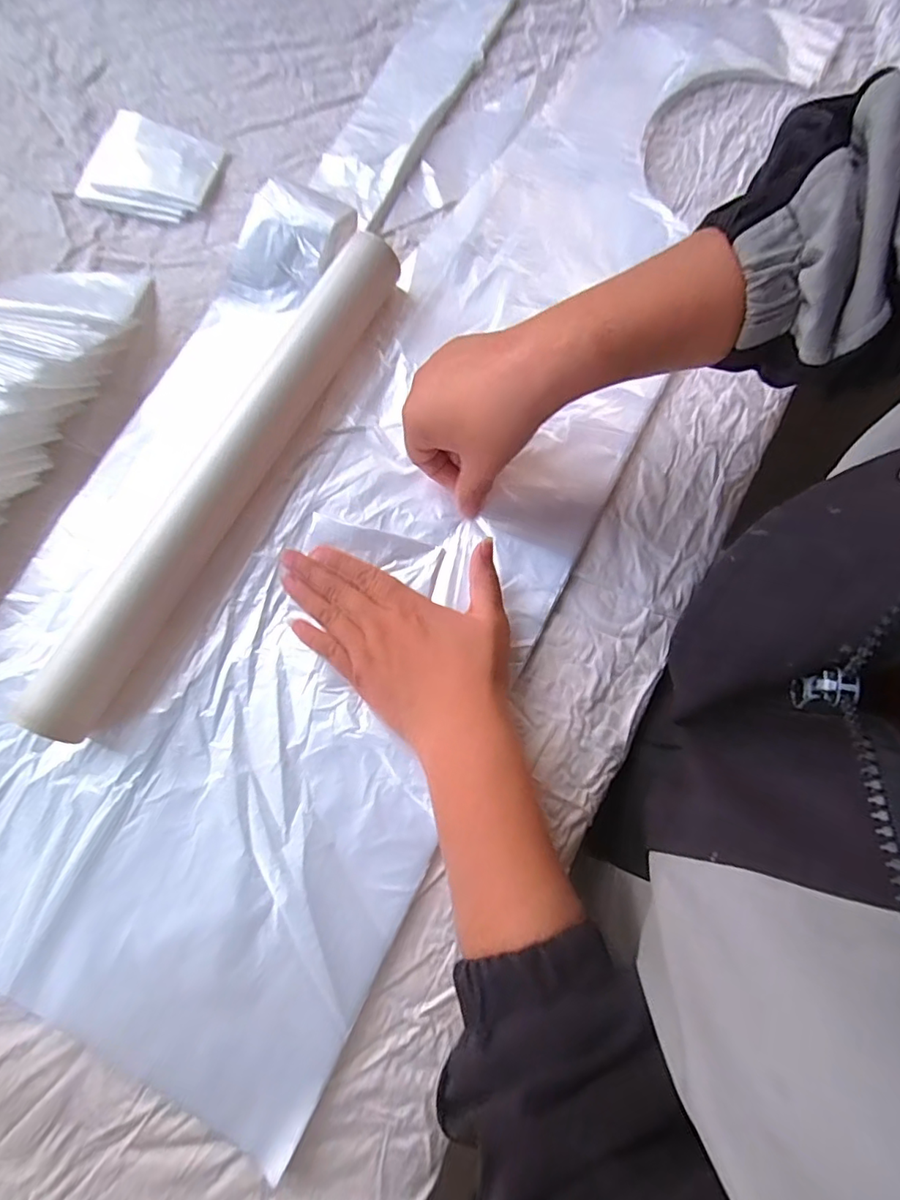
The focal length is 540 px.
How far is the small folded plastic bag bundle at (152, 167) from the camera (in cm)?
41.4
